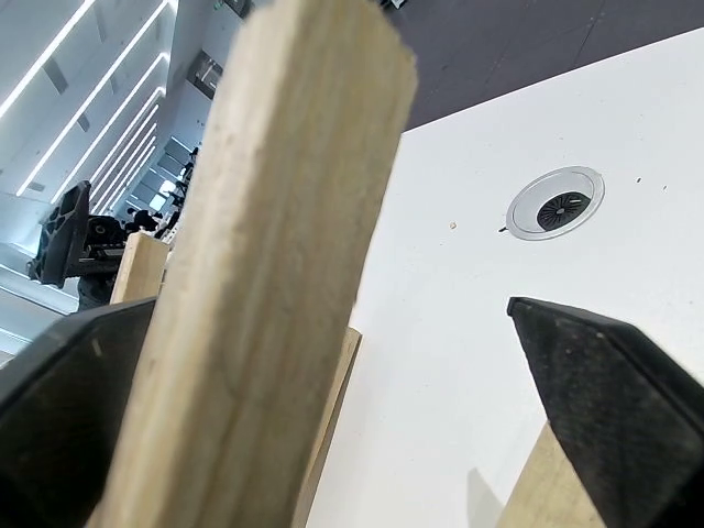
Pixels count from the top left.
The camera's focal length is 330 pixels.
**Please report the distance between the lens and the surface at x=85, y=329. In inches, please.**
About 2.4in.

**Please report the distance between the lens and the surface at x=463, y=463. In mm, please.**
About 181mm.

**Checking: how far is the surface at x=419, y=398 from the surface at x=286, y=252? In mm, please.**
About 191mm.

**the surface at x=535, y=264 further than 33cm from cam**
No.

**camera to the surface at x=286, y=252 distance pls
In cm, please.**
About 5.8cm.

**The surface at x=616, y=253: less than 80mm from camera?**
No.

